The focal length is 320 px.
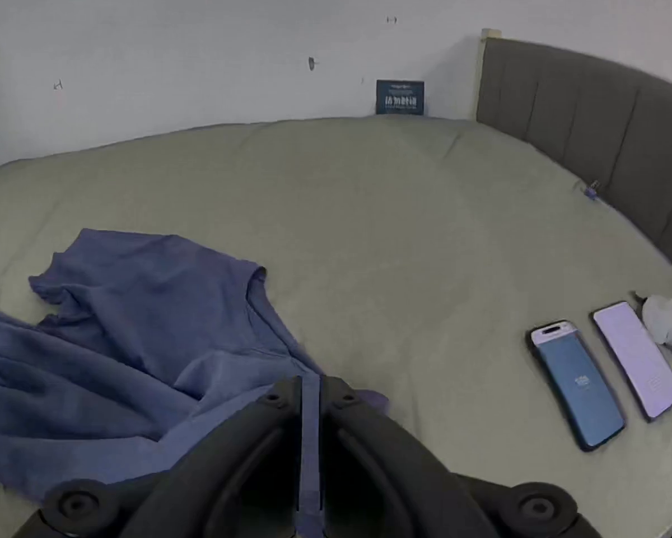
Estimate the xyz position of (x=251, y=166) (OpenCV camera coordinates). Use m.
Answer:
(-0.177, -0.215, 0.632)

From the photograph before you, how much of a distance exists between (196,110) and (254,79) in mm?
229

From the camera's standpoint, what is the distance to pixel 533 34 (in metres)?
0.85

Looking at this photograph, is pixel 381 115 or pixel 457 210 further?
pixel 381 115

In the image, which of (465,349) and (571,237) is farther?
(571,237)

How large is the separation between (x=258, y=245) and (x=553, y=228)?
1.516 ft

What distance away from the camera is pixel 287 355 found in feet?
0.96

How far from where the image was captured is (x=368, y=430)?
0.08m

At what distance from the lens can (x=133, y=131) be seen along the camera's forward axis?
36.31 inches

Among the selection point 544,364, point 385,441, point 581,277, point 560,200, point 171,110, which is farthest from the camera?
point 171,110

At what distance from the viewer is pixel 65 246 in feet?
1.35

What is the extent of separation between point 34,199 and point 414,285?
0.89 meters

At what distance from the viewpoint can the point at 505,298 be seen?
0.35 metres

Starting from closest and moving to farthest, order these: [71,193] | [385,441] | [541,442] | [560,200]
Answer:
[385,441], [541,442], [560,200], [71,193]

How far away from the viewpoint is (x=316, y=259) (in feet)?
1.33

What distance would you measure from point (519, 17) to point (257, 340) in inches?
53.55

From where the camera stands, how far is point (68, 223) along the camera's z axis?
46.4 cm

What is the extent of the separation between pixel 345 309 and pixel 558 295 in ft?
0.90

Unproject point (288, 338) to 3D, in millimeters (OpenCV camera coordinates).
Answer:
(-46, 69, 310)

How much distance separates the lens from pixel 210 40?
78.4 centimetres

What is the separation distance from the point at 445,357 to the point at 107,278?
0.42 metres

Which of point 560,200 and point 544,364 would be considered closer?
point 544,364

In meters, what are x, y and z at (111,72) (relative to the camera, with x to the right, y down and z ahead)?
(-0.774, -0.669, 0.772)
